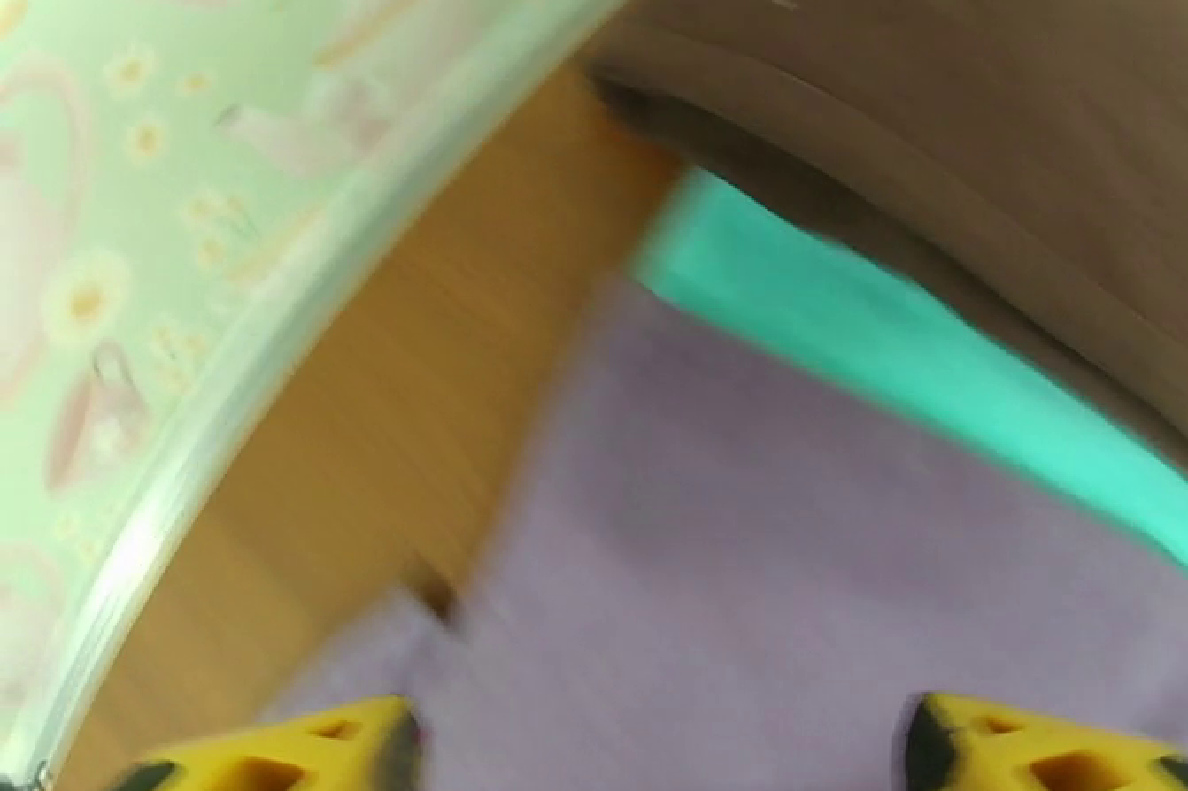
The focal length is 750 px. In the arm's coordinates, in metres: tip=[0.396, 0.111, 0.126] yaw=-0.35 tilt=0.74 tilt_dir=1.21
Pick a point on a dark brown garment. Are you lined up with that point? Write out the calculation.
Dark brown garment: at (1064, 158)
Where the gripper would land if lowered straight down: (678, 635)
Error right in the image ≈ 0.110 m
Error up in the image ≈ 0.128 m
Image right, in the arm's axes = (cos(yaw), sin(yaw)) = (cos(-0.35), sin(-0.35)) = (0.939, -0.343)
Image up, in the arm's axes = (-sin(yaw), cos(yaw)) = (0.343, 0.939)
Move = error right · image right + error up · image up = 0.110 · (0.939, -0.343) + 0.128 · (0.343, 0.939) = (0.147, 0.082) m
New position = tip + move = (0.396, 0.111) + (0.147, 0.082) = (0.543, 0.193) m
Distance to move = √(0.147² + 0.082²) = 0.168 m
Lined up (within 0.02 m)? 0.168 ≥ 0.02, so no
